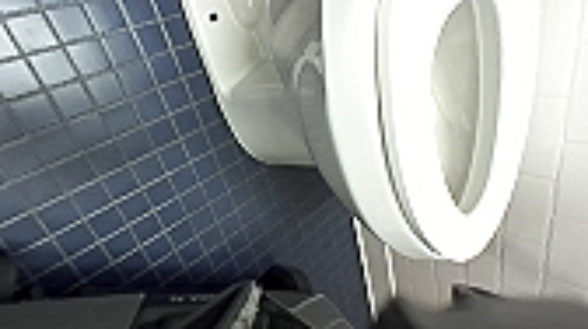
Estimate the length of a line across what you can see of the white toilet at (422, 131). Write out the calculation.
Physical size: about 51.0 cm
Endpoints: (236, 131), (523, 131)
Size in the image = 523 - 236 = 287 px
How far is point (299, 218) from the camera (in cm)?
87.3
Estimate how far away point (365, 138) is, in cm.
31.2
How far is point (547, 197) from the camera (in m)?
0.562
